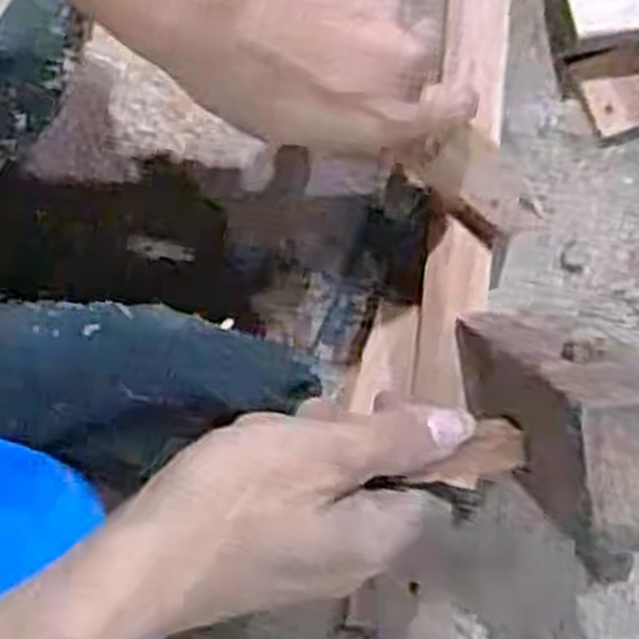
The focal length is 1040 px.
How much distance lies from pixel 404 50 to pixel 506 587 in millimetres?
269

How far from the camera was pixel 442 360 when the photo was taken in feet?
1.553

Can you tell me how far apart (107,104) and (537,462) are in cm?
25.8

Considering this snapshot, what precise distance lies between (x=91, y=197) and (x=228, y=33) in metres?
0.188

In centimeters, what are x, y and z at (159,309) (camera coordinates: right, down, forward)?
(-6.8, -0.4, 44.0)

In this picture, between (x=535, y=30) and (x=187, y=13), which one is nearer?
(x=187, y=13)

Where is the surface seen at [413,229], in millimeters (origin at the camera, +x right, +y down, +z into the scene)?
(45, -44, 509)

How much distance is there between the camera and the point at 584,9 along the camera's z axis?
50.1 centimetres

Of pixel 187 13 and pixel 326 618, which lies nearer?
pixel 187 13

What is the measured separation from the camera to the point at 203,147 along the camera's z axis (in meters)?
0.506

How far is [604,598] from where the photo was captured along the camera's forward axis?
521mm

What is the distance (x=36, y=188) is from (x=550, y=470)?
26.7cm

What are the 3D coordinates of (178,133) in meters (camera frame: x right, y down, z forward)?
(-0.070, -0.092, 0.504)

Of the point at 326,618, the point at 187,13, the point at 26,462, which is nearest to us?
the point at 187,13

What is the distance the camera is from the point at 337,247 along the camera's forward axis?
51.1 cm

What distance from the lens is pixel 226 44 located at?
0.338 metres

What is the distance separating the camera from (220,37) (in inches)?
13.19

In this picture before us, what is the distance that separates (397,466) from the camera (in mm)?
383

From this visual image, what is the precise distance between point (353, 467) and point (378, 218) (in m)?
0.185

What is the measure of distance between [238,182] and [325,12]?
167 mm

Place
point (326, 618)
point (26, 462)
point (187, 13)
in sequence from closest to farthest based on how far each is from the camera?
point (187, 13) → point (26, 462) → point (326, 618)

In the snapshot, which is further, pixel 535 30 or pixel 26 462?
pixel 535 30

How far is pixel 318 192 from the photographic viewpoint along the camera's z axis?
1.674ft
